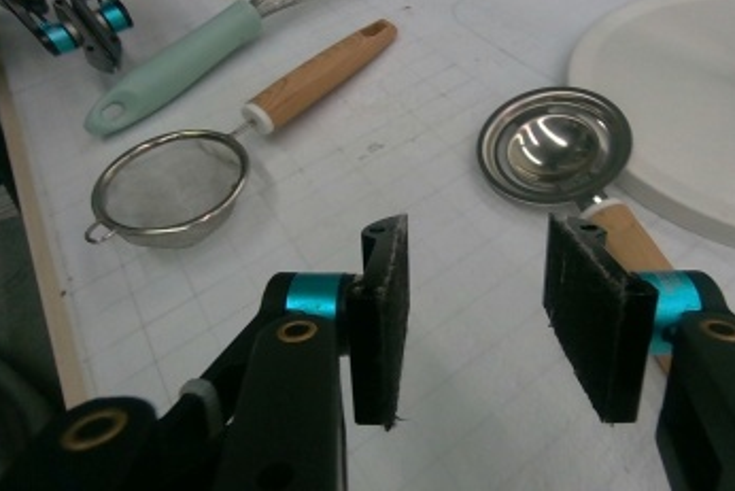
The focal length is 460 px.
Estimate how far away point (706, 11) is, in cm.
28.5
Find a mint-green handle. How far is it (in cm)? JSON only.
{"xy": [160, 79], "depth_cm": 27.6}
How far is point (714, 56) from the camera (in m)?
0.258
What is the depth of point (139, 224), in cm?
22.2
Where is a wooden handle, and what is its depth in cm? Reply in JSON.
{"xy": [289, 96], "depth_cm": 24.8}
